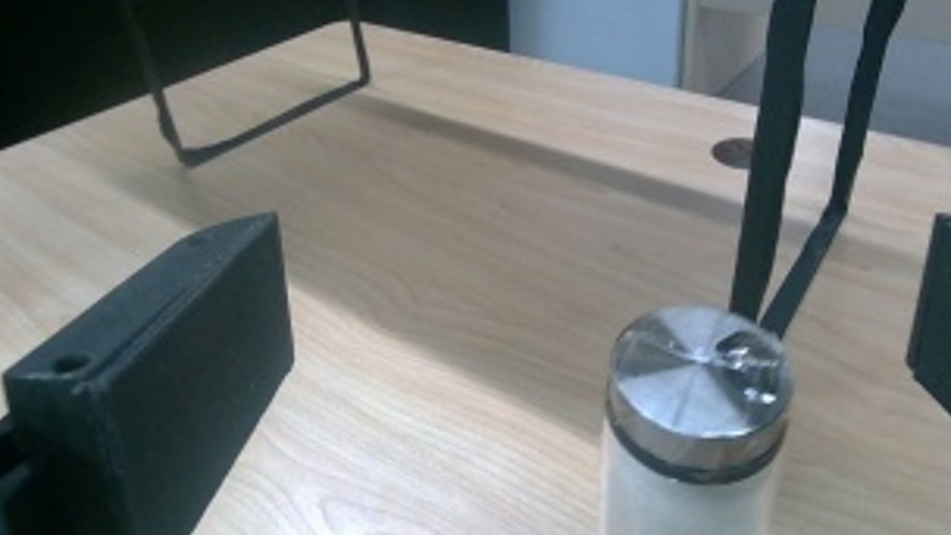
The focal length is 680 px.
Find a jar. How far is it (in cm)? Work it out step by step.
Location: (702, 373)
Opposite edges: (604, 435), (779, 443)
Size in pixels = √((779 - 604)² + (443 - 435)²) = 175 px
Physical size ≈ 5.7 cm
Distance = focal length × physical size / size in pixels = 680 × 5.7 / 175 = 22.1 cm
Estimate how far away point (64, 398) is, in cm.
5.8
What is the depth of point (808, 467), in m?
0.363
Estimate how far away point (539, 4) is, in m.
2.217
